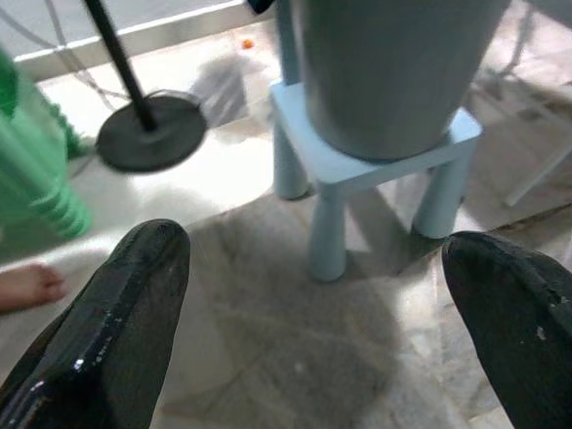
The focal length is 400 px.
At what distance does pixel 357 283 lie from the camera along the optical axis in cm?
83.8

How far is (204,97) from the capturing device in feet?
4.027

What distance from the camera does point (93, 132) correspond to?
117.6cm

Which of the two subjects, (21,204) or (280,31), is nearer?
(280,31)

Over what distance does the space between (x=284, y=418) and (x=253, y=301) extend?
0.237 meters

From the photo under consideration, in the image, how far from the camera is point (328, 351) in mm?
765

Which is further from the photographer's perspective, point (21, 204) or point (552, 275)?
point (21, 204)

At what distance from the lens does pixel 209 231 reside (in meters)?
0.939

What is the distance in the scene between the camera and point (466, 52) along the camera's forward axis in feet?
1.522

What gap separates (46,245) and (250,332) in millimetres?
548

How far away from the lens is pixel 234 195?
0.995 m

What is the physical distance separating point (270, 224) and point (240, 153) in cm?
25.2

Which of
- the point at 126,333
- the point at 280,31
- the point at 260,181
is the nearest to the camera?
the point at 126,333

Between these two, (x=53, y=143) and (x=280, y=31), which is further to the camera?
(x=53, y=143)

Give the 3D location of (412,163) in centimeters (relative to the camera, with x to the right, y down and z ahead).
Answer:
(20.7, -8.3, 64.0)

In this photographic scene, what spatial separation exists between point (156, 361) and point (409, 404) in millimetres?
737

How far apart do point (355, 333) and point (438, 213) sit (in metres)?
0.305

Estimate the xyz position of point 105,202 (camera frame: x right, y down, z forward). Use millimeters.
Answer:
(-461, -31, 1010)

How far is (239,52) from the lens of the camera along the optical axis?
1.359 meters

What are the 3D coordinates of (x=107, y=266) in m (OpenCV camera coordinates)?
(-0.033, 0.010, 0.074)

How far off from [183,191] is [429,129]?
64.6 centimetres

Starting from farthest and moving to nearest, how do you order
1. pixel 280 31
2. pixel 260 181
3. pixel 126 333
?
1. pixel 260 181
2. pixel 280 31
3. pixel 126 333

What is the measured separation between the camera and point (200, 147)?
110.2 cm
